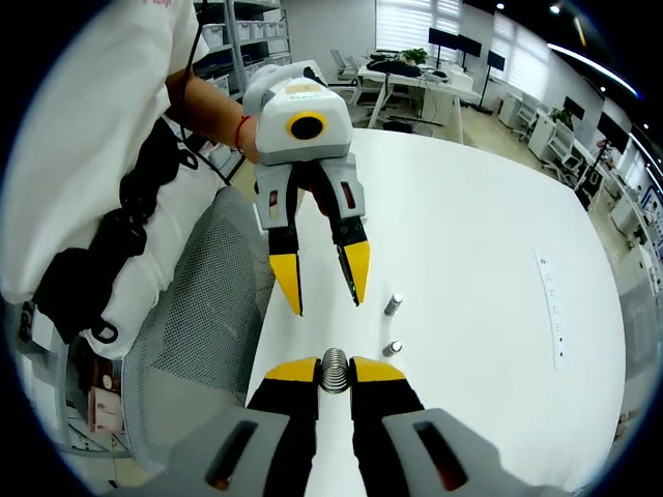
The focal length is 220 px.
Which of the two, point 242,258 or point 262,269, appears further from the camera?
point 262,269

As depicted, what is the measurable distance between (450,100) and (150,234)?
312.0 centimetres

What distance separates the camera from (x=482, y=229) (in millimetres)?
410

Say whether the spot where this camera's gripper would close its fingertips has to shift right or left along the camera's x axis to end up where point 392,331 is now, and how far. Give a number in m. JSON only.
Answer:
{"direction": "right", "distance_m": 0.082}

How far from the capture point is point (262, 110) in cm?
12.4

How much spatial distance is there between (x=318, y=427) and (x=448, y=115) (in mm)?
3212

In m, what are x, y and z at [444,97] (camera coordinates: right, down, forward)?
(1.372, -1.994, 1.944)

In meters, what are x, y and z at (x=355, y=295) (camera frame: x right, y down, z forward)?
(0.016, 0.031, 0.170)

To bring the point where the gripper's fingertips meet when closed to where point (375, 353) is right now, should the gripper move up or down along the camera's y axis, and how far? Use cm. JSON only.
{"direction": "down", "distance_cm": 8.1}

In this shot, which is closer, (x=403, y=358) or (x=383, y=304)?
(x=403, y=358)

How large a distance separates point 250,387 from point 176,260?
0.211m

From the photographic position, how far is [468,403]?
232 mm

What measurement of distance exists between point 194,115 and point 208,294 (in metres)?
0.269

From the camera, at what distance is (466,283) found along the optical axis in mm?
344

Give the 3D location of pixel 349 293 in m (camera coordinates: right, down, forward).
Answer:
(0.022, 0.060, 0.348)

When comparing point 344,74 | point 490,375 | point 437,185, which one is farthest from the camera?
point 344,74

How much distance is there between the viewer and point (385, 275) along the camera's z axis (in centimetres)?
36.2

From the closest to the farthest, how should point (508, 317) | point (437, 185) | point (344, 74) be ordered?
point (508, 317) → point (437, 185) → point (344, 74)

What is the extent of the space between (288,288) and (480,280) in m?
0.359

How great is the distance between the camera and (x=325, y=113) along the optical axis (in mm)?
126

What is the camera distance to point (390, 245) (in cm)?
39.5

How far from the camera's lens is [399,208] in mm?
446

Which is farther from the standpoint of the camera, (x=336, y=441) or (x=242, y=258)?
(x=242, y=258)

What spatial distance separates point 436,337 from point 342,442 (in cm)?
21.4

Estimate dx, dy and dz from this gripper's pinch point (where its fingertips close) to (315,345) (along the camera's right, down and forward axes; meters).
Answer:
(-0.034, 0.070, 0.179)

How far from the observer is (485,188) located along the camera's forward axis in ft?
1.599

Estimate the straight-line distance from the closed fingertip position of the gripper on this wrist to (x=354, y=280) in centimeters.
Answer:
6.1
